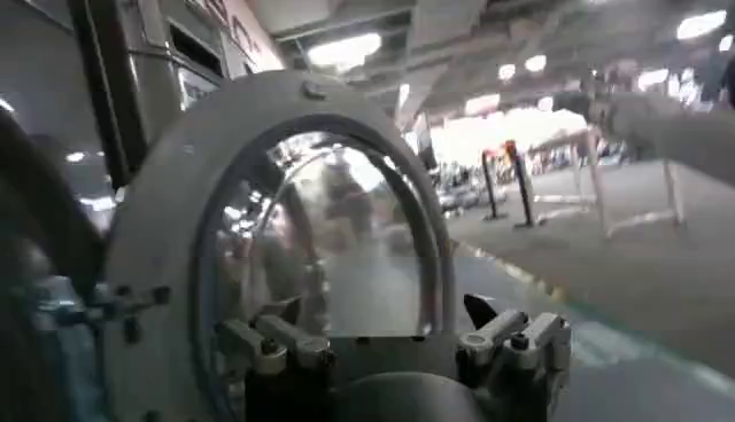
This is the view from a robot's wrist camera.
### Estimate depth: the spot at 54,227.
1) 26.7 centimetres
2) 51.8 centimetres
1) 26.7 centimetres

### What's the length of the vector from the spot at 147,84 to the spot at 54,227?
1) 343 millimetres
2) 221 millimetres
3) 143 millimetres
2) 221 millimetres

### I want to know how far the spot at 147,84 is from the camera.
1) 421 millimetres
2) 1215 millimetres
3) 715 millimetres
1) 421 millimetres

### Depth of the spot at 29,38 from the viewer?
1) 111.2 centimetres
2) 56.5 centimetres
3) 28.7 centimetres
3) 28.7 centimetres

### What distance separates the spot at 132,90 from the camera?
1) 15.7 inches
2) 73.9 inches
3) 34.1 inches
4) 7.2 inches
1) 15.7 inches

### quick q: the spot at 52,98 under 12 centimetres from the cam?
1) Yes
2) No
2) No

